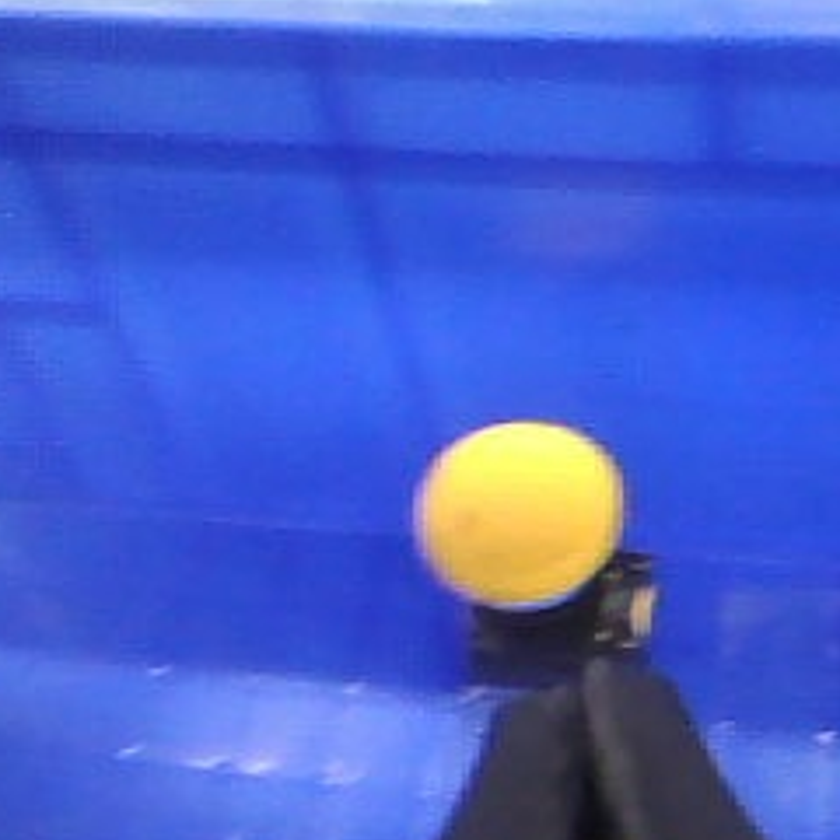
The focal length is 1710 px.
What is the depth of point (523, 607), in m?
0.301
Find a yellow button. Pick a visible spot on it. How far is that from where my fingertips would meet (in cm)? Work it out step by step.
Where the fingertips would meet: at (591, 814), depth ≈ 11.7 cm
Yellow button: at (516, 516), depth ≈ 30.5 cm
Forward = object depth - fingertip depth = 30.5 - 11.7 = 18.8 cm
Right of the fingertips ≈ -1.2 cm
Down from the fingertips ≈ -0.2 cm
Total distance = √(forward² + right² + down²) = √(18.8² + (-1.2)² + (-0.2)²) = 18.8 cm
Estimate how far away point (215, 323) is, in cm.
34.0
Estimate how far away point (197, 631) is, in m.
0.382
